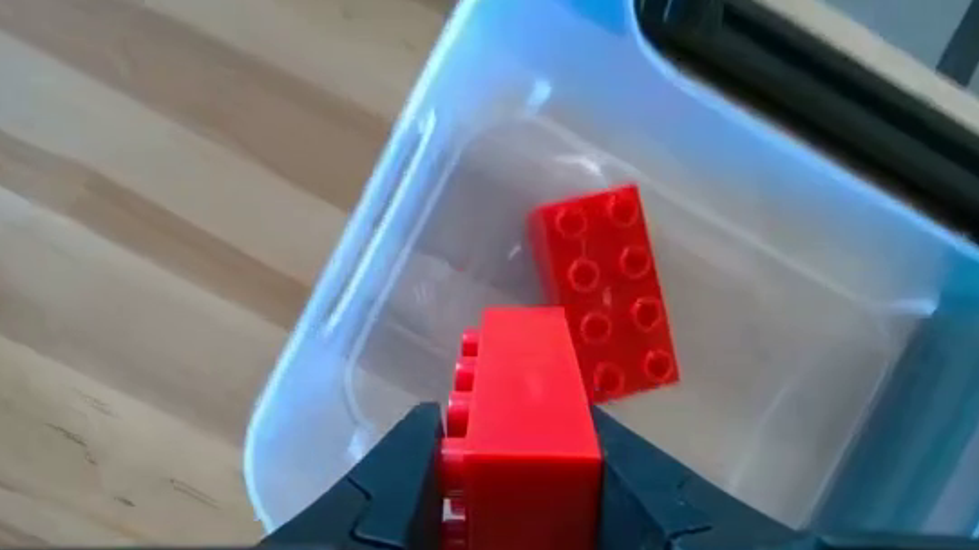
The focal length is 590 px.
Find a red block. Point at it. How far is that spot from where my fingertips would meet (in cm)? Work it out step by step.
Where the fingertips would meet: pixel (502, 427), depth ≈ 10.9 cm
Red block: pixel (589, 228), depth ≈ 17.5 cm
Ahead = object depth − fingertip depth = 17.5 − 10.9 = 6.6 cm
Right of the fingertips ≈ 3.2 cm
Down from the fingertips ≈ -4.8 cm
Total distance = √(ahead² + right² + down²) = √(6.6² + 3.2² + (-4.8)²) = 8.8 cm
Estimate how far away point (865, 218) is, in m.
0.205
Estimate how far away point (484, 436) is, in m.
0.084
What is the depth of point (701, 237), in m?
0.205
